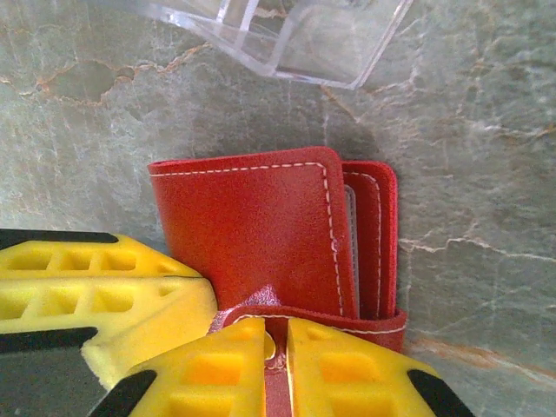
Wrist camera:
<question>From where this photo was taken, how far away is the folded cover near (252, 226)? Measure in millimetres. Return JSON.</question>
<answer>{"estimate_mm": 90}</answer>
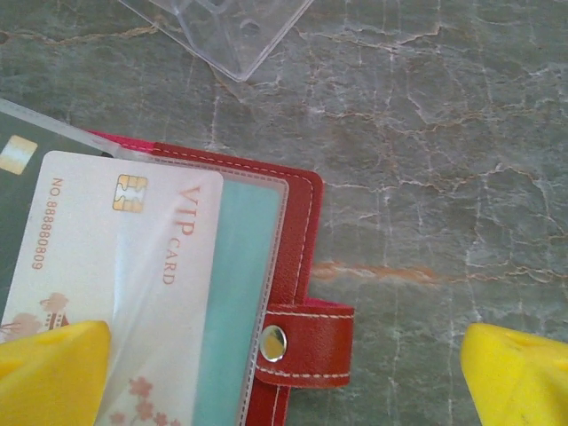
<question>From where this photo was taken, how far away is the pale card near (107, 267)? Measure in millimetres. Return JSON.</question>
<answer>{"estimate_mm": 99}</answer>
